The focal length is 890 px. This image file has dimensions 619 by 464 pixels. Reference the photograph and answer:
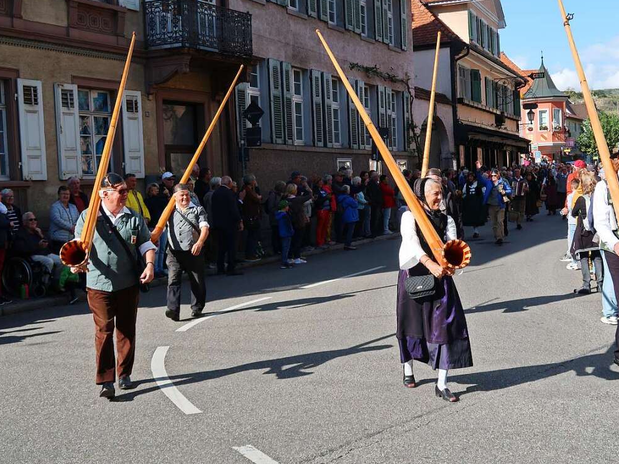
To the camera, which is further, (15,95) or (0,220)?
(15,95)

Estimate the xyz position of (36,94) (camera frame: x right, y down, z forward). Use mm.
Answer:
(-5200, -2621, 16914)

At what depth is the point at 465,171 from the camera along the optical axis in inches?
1116

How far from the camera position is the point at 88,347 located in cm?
921

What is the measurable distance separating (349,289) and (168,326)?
382 cm

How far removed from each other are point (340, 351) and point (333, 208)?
1309cm

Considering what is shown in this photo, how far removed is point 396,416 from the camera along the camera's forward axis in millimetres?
6103

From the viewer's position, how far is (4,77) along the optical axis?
16.3 metres

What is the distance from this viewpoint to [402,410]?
6.25 meters

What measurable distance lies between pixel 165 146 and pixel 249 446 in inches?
638

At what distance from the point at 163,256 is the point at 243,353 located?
787 cm

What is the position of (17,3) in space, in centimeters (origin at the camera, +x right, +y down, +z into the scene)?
(-536, -419, 1624)

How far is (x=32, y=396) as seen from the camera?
7020 mm

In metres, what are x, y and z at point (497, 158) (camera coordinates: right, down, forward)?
(11.41, -4.49, 53.71)

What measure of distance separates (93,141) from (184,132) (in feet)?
12.5

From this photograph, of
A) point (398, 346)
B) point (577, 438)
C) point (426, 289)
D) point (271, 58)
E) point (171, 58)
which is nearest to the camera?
point (577, 438)

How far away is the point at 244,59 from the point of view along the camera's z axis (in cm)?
2142

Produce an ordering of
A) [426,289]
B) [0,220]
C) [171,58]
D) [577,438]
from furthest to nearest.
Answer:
[171,58]
[0,220]
[426,289]
[577,438]

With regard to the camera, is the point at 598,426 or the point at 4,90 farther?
the point at 4,90

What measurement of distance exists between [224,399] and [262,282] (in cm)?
843

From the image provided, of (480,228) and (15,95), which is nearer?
(15,95)

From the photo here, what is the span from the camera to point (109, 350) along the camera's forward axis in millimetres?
7147

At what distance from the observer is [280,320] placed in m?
10.8
